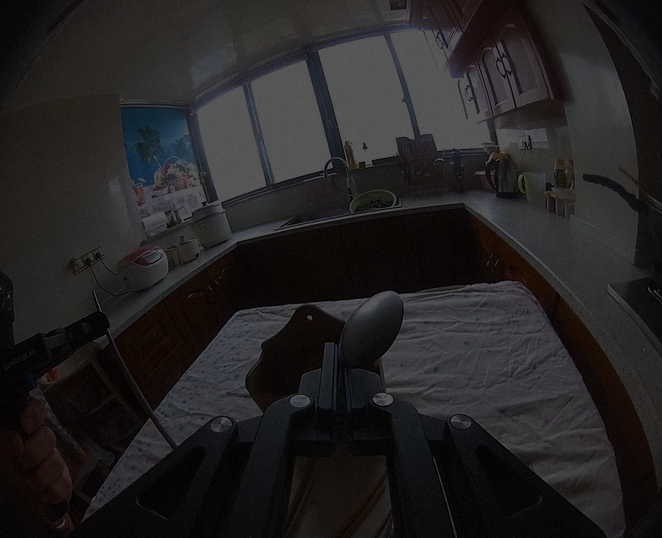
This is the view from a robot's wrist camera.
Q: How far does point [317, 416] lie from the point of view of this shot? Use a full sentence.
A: The image puts point [317, 416] at a depth of 7.6 cm.
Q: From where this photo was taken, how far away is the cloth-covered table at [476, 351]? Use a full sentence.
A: The cloth-covered table at [476, 351] is at a depth of 38.1 cm.
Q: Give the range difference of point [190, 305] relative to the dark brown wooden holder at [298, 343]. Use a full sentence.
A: How much farther point [190, 305] is than the dark brown wooden holder at [298, 343] from the camera: 90.8 cm.
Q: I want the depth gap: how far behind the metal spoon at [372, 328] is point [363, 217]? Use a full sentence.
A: The depth of point [363, 217] minus the depth of the metal spoon at [372, 328] comes out to 127.1 cm.
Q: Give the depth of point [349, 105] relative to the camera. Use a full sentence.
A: Point [349, 105] appears at a camera distance of 173.0 cm.
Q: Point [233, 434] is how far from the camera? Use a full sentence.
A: Point [233, 434] has a depth from the camera of 6.3 cm.
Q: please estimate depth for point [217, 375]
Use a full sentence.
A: Relative to the camera, point [217, 375] sits at a depth of 48.2 cm.
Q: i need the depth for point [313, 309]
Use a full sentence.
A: Point [313, 309] lies at roughly 28.3 cm from the camera.
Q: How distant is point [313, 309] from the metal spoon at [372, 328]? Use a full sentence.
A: The distance from the metal spoon at [372, 328] to point [313, 309] is 18.8 cm.
